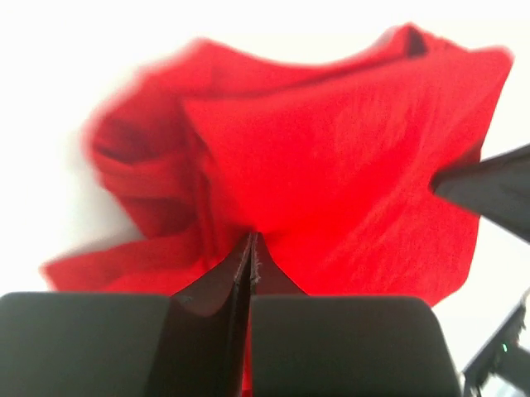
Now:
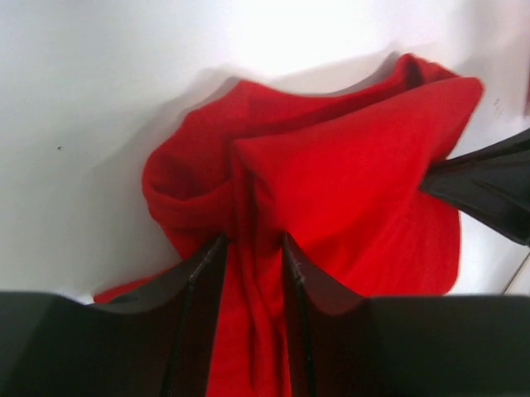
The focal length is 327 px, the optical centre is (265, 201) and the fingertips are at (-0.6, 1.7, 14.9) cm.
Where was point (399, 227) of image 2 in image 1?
[392, 218]
